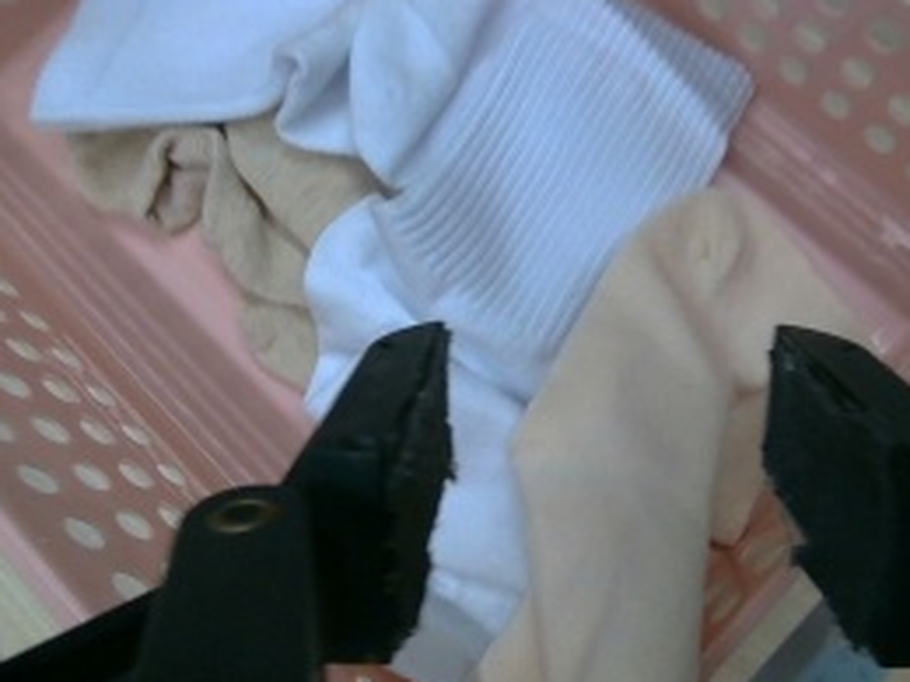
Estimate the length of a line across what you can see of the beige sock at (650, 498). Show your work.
Physical size ≈ 6.0 cm
Edge pixels: (515, 438), (732, 535)
Apparent size = √((732 − 515)² + (535 − 438)²) = 238 px
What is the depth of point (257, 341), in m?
0.22
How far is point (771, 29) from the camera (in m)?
0.20
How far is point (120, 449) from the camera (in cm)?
18.7
